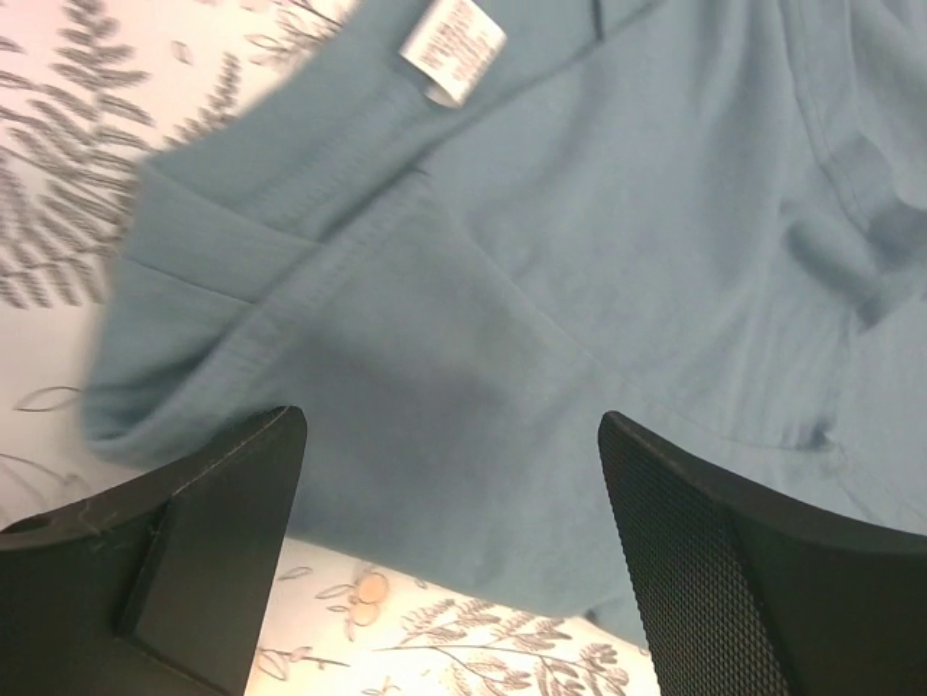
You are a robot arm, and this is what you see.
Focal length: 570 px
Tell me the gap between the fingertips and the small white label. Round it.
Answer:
10 cm
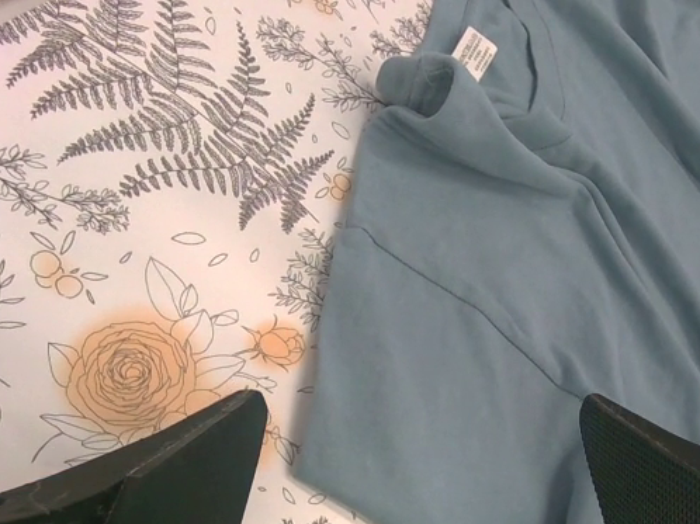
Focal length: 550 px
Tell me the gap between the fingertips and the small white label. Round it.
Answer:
23 cm
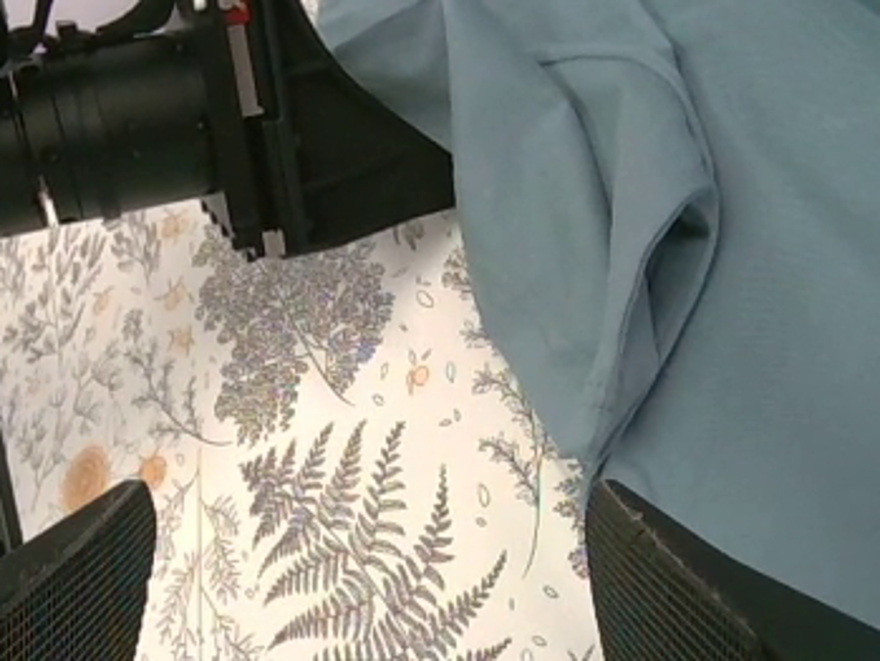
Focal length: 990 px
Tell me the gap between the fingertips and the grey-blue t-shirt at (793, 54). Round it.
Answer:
25 cm
